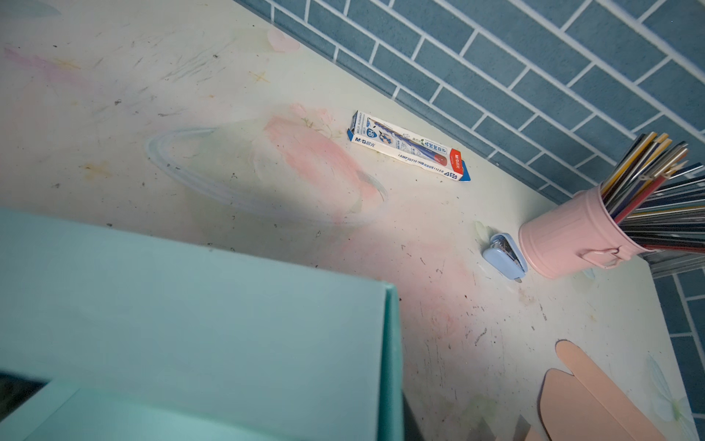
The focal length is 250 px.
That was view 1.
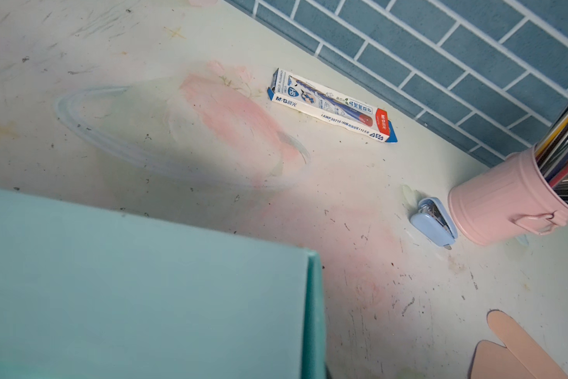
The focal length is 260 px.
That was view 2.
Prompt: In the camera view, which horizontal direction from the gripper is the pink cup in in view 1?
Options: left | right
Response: right

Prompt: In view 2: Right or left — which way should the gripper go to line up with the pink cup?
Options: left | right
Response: right

